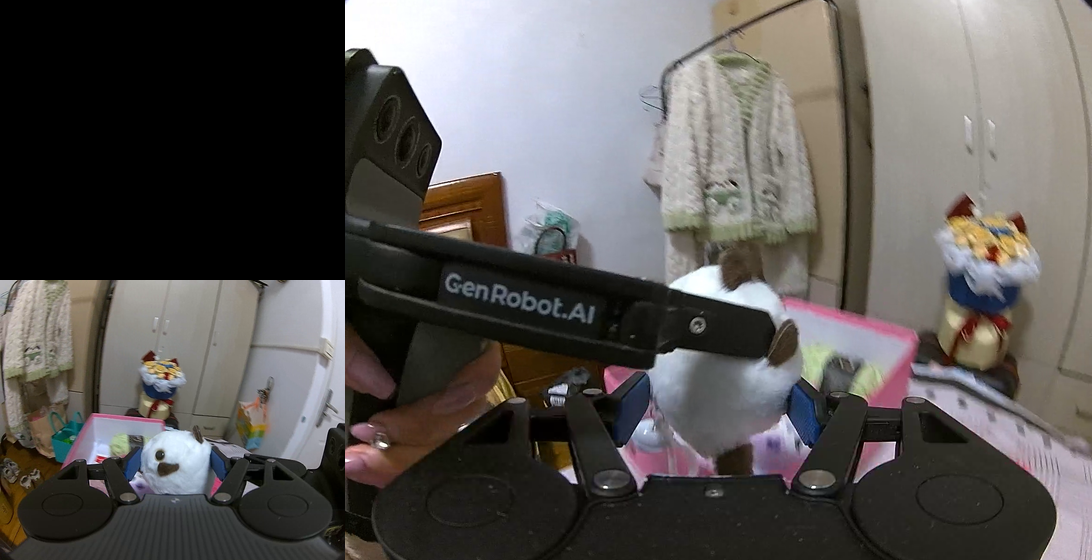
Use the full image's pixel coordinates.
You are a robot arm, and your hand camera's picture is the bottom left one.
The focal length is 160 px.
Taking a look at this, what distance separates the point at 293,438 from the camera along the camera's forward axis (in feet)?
2.160

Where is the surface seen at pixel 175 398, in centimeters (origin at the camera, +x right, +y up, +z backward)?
(1.1, 10.3, -116.4)

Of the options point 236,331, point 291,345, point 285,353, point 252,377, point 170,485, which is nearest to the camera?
point 170,485

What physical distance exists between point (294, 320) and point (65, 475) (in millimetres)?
1118

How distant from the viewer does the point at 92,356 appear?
3.634 feet

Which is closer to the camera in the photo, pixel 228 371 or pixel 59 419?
pixel 59 419

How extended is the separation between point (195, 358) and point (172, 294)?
1.584 ft

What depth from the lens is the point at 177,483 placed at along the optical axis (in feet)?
0.398

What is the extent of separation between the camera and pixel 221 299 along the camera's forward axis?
90.2 centimetres

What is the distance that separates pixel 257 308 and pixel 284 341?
51.1cm

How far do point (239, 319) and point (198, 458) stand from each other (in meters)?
1.224

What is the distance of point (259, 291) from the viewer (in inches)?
35.02

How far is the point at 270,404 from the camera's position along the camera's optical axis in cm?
86.3

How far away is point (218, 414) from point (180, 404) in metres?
0.335

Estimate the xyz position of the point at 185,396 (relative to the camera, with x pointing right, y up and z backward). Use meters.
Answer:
(0.080, 0.118, -1.171)

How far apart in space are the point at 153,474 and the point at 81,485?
0.076 m

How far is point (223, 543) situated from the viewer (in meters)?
0.035

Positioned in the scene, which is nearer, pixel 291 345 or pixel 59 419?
pixel 291 345

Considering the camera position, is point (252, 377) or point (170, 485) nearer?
point (170, 485)

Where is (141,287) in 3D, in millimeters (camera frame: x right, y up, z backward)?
(-211, 811, -793)

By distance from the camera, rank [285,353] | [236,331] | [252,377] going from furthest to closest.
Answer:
[252,377]
[236,331]
[285,353]

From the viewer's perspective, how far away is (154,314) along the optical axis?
89.2 centimetres

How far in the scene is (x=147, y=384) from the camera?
2.714 ft
